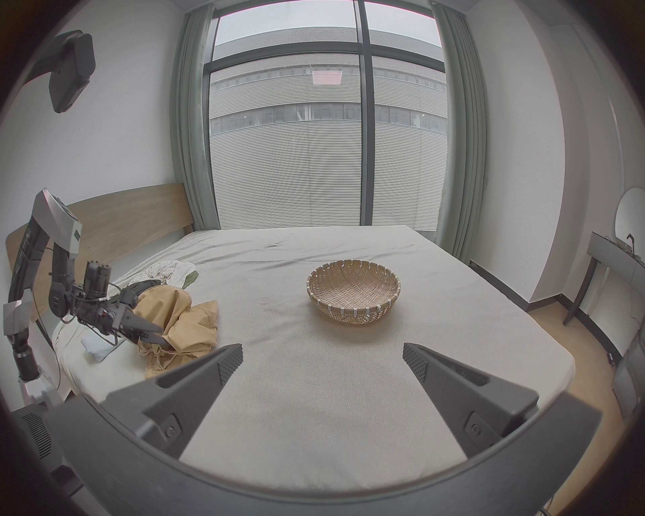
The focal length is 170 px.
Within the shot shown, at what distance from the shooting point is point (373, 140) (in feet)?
3.84

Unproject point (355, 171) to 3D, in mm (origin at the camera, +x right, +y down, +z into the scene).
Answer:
(285, -742, 1386)

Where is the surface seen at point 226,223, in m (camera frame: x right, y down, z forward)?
(-0.904, -0.330, 1.517)

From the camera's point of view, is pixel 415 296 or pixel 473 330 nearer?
pixel 473 330

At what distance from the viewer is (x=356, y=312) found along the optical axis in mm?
383

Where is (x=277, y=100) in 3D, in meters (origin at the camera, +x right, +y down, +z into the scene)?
(-0.372, -1.331, 1.138)

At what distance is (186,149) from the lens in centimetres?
109.4

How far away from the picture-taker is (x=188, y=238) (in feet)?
4.08

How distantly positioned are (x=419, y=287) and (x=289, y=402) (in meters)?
0.54

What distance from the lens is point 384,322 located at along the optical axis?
0.43 meters

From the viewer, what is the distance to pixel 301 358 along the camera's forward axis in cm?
34.5

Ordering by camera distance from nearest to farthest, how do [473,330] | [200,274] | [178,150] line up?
[473,330], [200,274], [178,150]

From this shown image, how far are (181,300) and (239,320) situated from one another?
17.0 centimetres

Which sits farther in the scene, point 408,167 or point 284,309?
point 408,167

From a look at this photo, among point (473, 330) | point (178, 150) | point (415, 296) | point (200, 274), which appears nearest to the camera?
point (473, 330)

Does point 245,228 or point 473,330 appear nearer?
point 473,330

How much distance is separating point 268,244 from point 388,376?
926mm

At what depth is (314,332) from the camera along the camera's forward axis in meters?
0.41

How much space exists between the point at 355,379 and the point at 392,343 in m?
0.13

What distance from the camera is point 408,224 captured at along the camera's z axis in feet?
4.75

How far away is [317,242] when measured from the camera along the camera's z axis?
1.05 metres

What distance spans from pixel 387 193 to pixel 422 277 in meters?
0.96

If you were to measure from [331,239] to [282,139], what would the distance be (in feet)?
3.21
